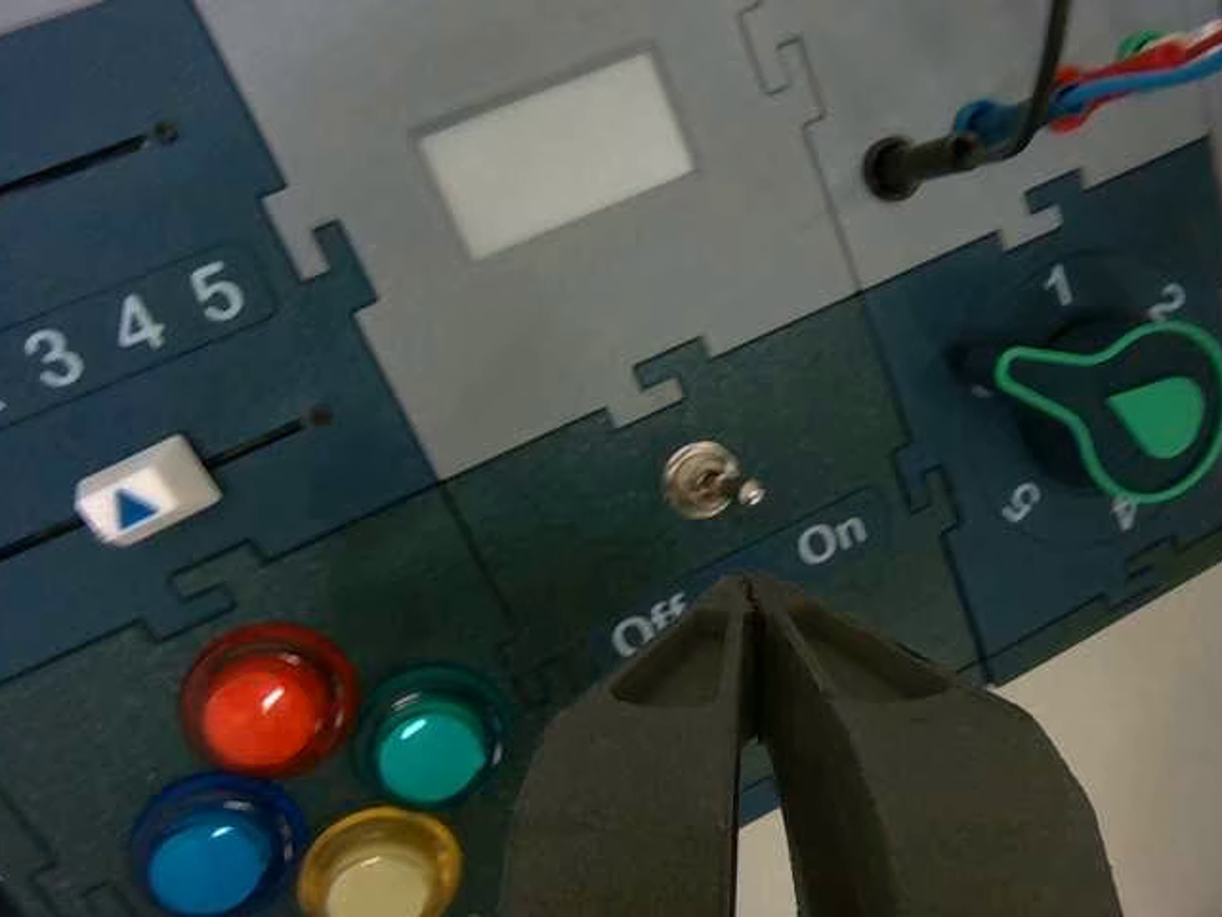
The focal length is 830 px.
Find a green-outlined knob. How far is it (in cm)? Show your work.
Location: (1127, 392)
Opposite edges: (1110, 328), (1119, 498)
Span in pixels = √((1119 - 1110)² + (498 - 328)²) = 170 px
True span ≈ 3.9 cm
Depth = focal length × true span / span in pixels = 830 × 3.9 / 170 = 19.0 cm
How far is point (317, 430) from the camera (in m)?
0.163
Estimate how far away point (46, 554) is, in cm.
15.4
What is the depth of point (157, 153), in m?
0.147
